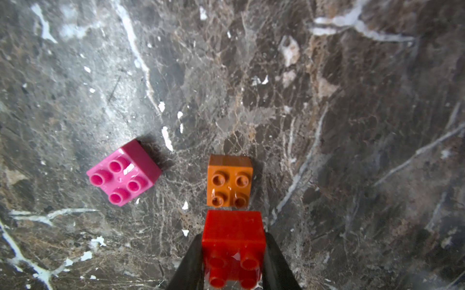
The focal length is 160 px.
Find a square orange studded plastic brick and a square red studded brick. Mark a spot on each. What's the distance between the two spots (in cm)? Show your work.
Square orange studded plastic brick: pixel (229, 180), depth ~ 11.4 cm
Square red studded brick: pixel (232, 225), depth ~ 8.7 cm
Difference across the image ~ 1.8 cm
Depth difference = 11.4 - 8.7 = 2.7 cm
Distance = sqrt(difference across the image**2 + depth difference**2) = sqrt(1.8**2 + 2.7**2) = 3.2 cm
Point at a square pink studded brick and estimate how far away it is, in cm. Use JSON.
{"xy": [123, 173], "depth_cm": 11.1}
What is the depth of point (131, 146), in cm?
11.4
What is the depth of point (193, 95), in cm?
11.4
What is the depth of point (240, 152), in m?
0.130
